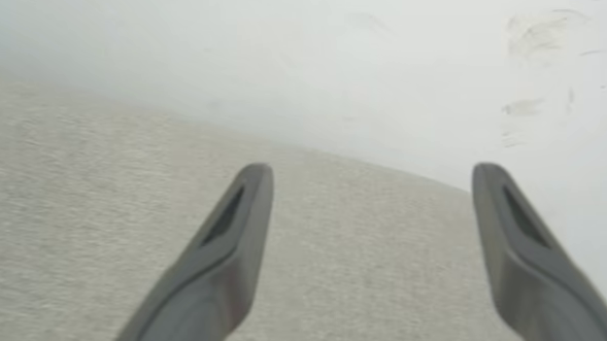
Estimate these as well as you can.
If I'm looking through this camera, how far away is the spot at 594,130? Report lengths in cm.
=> 58.8 centimeters from the camera.
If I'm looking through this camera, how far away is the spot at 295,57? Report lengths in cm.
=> 56.9 centimeters from the camera.
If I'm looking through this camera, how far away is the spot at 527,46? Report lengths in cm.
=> 53.5 centimeters from the camera.
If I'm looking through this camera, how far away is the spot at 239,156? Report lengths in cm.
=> 39.9 centimeters from the camera.
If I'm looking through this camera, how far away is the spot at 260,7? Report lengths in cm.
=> 54.1 centimeters from the camera.
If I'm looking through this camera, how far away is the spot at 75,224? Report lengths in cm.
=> 29.7 centimeters from the camera.
